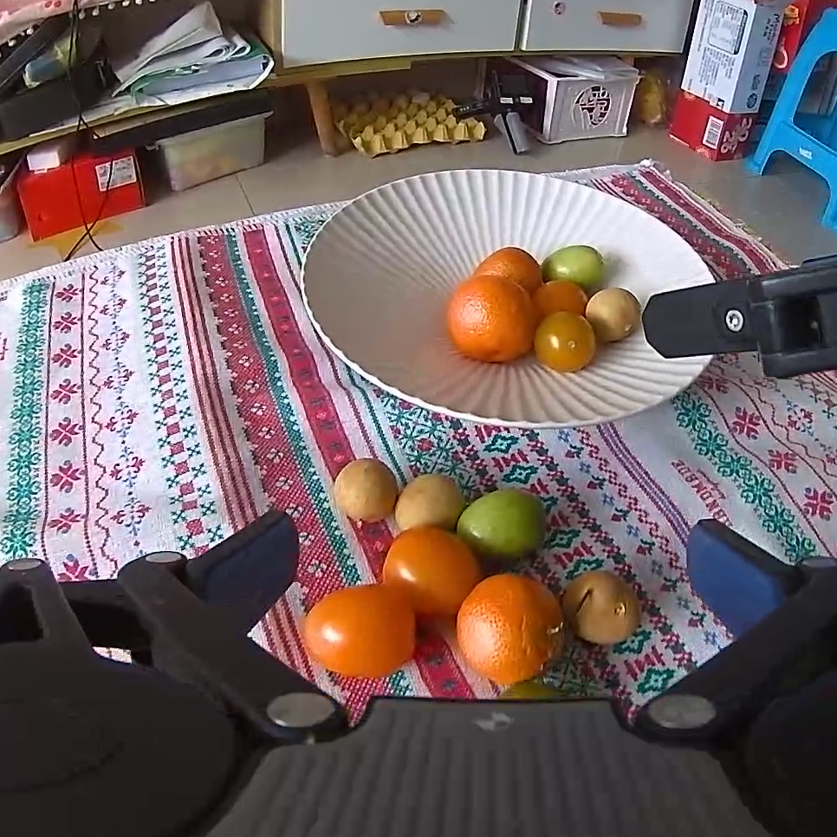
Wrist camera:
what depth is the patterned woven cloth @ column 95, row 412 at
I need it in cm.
It's about 27.0 cm away.
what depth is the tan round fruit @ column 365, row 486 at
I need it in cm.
It's about 24.0 cm away.
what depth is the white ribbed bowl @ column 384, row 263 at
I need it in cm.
It's about 34.2 cm away.
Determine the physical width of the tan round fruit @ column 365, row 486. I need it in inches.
About 1.0 in.
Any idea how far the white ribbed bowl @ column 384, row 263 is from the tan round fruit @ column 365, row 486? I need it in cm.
Approximately 14.5 cm.
